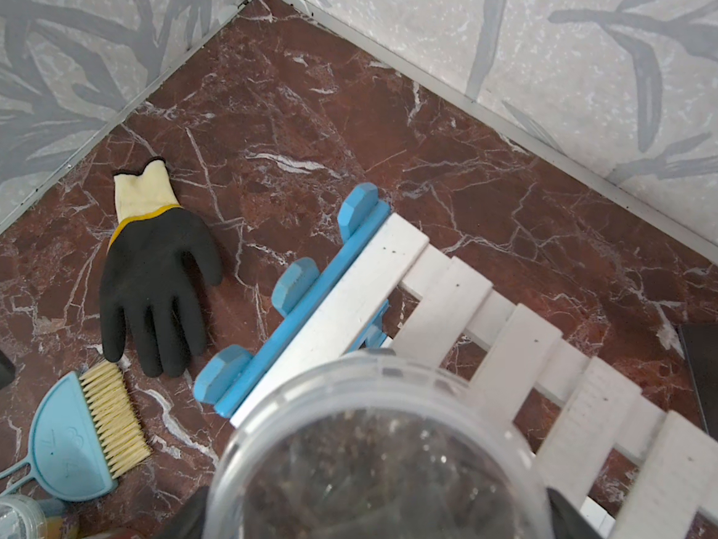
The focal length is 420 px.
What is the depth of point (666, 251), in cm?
46.3
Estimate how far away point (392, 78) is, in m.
0.553
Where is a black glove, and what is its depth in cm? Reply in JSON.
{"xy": [157, 290], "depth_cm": 43.6}
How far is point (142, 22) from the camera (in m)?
0.563
